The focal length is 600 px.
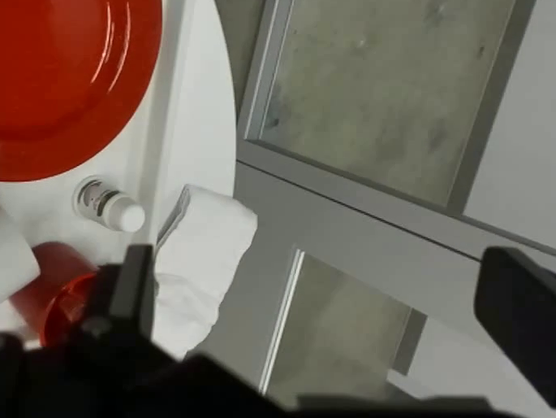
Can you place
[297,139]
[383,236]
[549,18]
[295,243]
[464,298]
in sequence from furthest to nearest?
[549,18], [297,139], [295,243], [383,236], [464,298]

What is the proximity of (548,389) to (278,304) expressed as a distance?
1.660 meters

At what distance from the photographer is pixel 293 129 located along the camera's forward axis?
2.101m

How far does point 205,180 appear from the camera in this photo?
0.685 meters

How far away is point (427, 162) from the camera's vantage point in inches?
116.81

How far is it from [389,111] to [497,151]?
2.863 feet

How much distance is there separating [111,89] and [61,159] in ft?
0.261

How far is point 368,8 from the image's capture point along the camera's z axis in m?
2.181

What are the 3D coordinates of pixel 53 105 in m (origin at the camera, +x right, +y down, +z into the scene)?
(-0.194, -0.090, 0.497)

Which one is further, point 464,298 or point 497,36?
point 497,36

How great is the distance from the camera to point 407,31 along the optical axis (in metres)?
2.437

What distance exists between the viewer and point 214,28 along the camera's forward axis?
62.0 cm

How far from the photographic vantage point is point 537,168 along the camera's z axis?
3016 mm

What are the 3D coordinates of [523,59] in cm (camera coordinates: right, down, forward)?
(117.3, -72.4, 305.2)

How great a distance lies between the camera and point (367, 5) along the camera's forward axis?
217.7 cm

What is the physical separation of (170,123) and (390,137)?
213.4cm

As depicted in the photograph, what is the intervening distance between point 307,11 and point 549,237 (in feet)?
5.746

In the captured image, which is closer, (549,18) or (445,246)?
(445,246)

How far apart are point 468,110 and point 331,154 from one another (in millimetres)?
1114

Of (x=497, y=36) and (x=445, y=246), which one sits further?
(x=497, y=36)

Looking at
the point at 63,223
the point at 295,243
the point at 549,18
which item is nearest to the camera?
the point at 63,223

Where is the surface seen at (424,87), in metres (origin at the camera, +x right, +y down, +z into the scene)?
(0.632, -0.531, 2.695)

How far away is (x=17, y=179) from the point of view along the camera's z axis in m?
0.476
